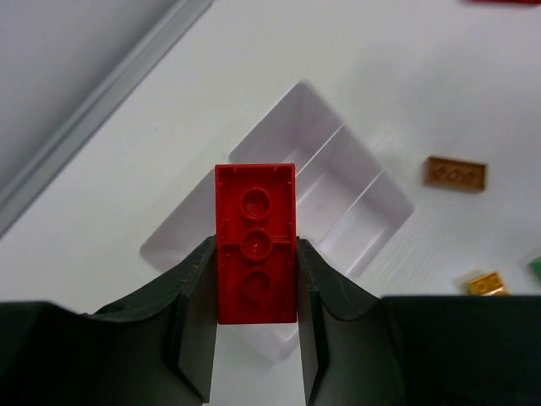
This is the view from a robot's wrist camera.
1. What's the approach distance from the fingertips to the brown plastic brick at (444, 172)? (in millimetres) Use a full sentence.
Depth-wise, along the approach, the brown plastic brick at (444, 172) lies in front of the fingers by 180 millimeters.
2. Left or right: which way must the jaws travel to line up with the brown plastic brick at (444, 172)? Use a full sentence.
In the photo, the brown plastic brick at (444, 172) is found to the right of the gripper.
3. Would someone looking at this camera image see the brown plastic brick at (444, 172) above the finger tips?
Yes.
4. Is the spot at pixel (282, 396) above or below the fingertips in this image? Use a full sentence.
The spot at pixel (282, 396) appears below the fingertips in the image.
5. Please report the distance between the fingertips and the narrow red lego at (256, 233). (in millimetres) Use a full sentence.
From the fingertips, the distance to the narrow red lego at (256, 233) comes to 18 millimeters.
